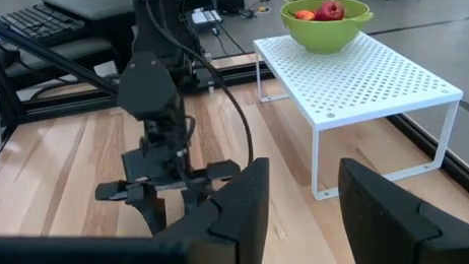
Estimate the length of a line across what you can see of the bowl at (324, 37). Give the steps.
Real size ≈ 12.3 cm
Edge pixels: (285, 23), (361, 27)
Apparent size = √((361 − 285)² + (27 − 23)²) = 76 px
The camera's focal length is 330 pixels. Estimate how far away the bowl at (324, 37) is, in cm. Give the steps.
Depth = focal length × real size ÷ apparent size = 330 × 12.3 ÷ 76 = 53.4 cm
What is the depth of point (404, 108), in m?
0.43
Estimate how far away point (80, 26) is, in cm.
92.1
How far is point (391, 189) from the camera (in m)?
0.08
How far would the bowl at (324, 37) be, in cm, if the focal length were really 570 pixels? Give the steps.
Depth = focal length × real size ÷ apparent size = 570 × 12.3 ÷ 76 = 92.2 cm
